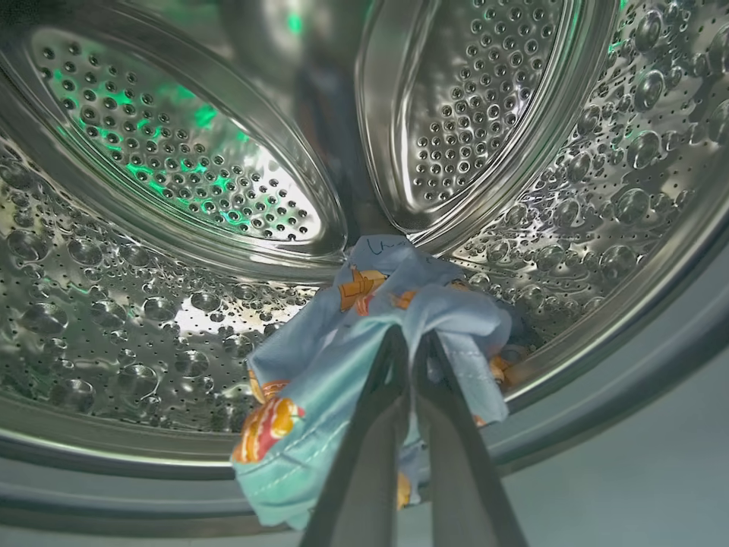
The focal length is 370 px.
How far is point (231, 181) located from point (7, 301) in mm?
196

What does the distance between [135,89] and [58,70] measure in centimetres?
5.6

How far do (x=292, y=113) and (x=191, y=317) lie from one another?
0.661ft

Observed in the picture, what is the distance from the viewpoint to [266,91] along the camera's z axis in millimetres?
322

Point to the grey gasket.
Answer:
(677, 365)

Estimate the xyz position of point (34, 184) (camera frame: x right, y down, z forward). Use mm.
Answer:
(-266, -72, 324)

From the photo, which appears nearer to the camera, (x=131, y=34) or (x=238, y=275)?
(x=131, y=34)

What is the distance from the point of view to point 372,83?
1.030ft

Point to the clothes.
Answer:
(343, 365)

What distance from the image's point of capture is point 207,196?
396mm

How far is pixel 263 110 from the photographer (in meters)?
0.335

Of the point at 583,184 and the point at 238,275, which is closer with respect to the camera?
the point at 583,184

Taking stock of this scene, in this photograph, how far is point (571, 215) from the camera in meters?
0.286

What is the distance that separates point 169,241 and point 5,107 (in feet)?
0.514

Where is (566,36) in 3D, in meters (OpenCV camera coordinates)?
(0.168, -0.198, 0.299)

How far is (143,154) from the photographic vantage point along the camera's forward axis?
36.7 centimetres

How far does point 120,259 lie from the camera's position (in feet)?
1.150

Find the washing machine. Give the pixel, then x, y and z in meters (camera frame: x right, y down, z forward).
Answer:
[145, 304], at (-0.187, 0.027, 0.339)

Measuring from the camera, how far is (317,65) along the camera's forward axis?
30.5cm
